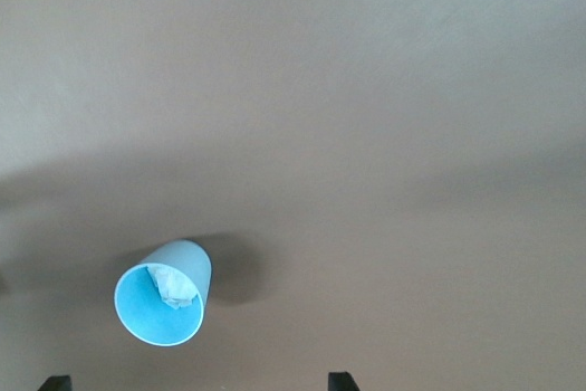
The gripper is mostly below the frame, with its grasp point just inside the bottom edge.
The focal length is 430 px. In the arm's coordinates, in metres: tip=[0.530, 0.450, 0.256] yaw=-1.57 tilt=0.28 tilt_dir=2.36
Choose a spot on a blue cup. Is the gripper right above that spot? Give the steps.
Blue cup: at (160, 317)
Going straight down, the gripper lands at: (271, 203)
Gap right in the image ~ -0.087 m
Gap up in the image ~ -0.087 m
Image right, in the arm's axes = (cos(yaw), sin(yaw)) = (cos(-1.57), sin(-1.57)) = (0.001, -1.000)
Image up, in the arm's axes = (-sin(yaw), cos(yaw)) = (1.000, 0.001)
Move = gap right * image right + gap up * image up = -0.087 * (0.001, -1.000) + (-0.087) * (1.000, 0.001) = (-0.087, 0.087) m
Target = tip + move = (0.530, 0.450) + (-0.087, 0.087) = (0.443, 0.537) m
Length of the move = sqrt((-0.087)**2 + 0.087**2) = 0.123 m
Lined up (within 0.02 m)? 0.123 >= 0.02, so no
